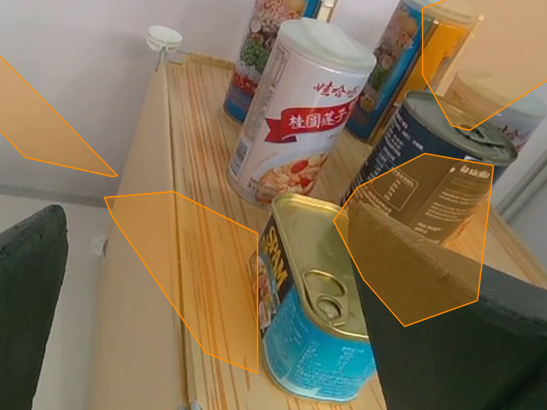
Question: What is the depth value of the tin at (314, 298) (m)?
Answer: 0.224 metres

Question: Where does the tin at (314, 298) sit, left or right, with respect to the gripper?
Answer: right

